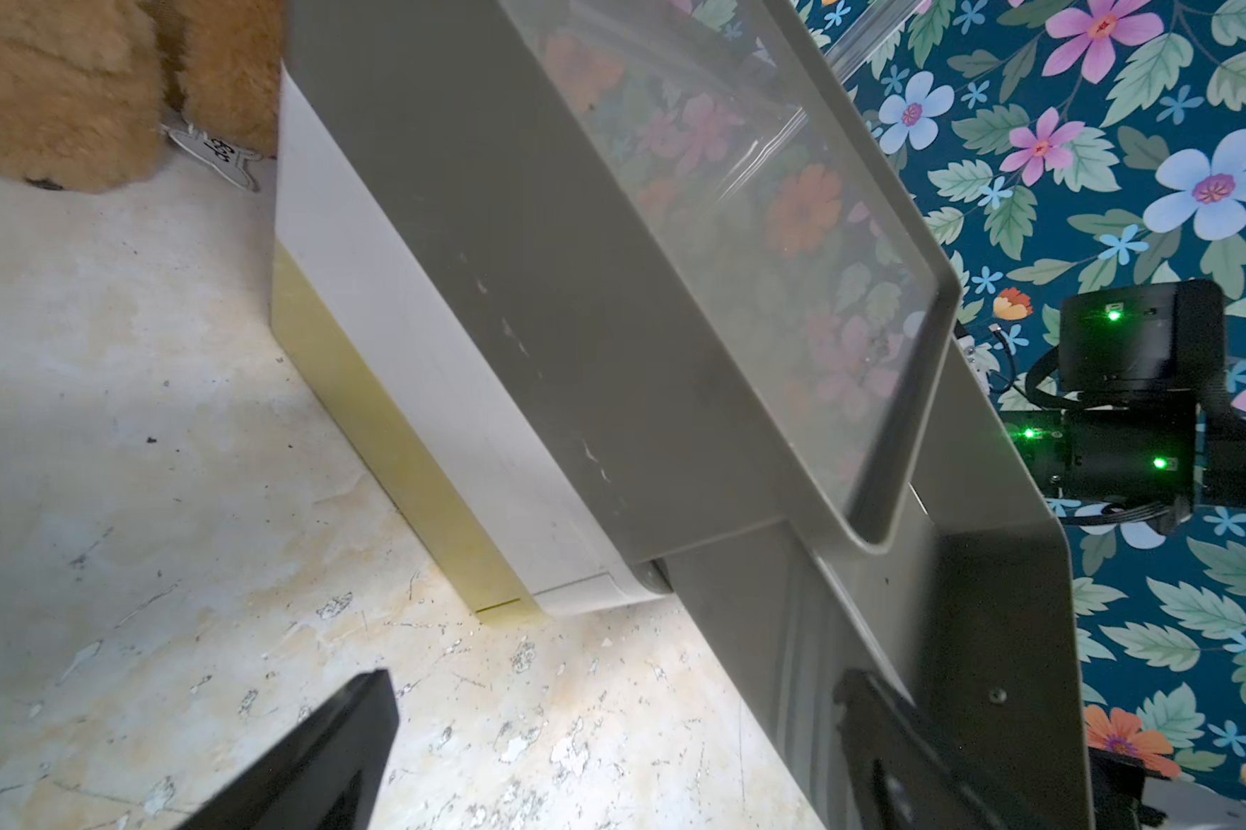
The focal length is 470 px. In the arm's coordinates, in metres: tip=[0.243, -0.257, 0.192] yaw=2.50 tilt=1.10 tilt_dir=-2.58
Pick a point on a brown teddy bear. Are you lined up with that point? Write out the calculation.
Brown teddy bear: pixel (83, 72)
Where the gripper would land if it went straight down: (404, 704)
Gap right in the image ≈ -0.177 m
Gap up in the image ≈ 0.196 m
Image right, in the arm's axes = (cos(yaw), sin(yaw)) = (cos(2.50), sin(2.50)) = (-0.801, 0.598)
Image up, in the arm's axes = (-sin(yaw), cos(yaw)) = (-0.598, -0.801)
Move = gap right × image right + gap up × image up = -0.177 × (-0.801, 0.598) + 0.196 × (-0.598, -0.801) = (0.025, -0.263) m
Goal = tip + move = (0.243, -0.257) + (0.025, -0.263) = (0.268, -0.520) m
Length of the move = √(0.025² + (-0.263)²) = 0.264 m
Lined up (within 0.02 m)? 0.264 ≥ 0.02, so no
